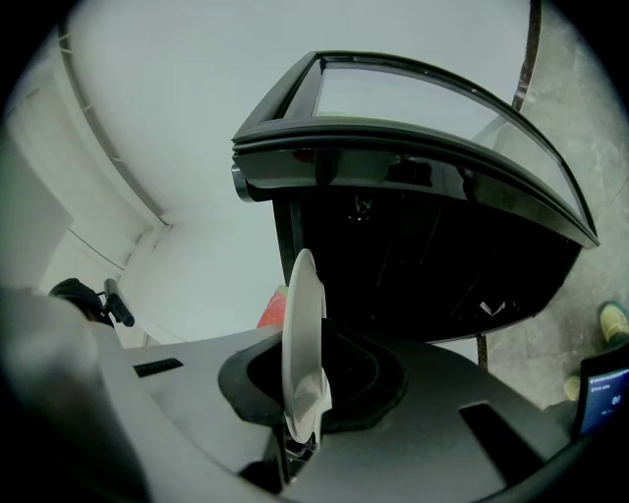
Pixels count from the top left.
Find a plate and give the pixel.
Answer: (298, 317)
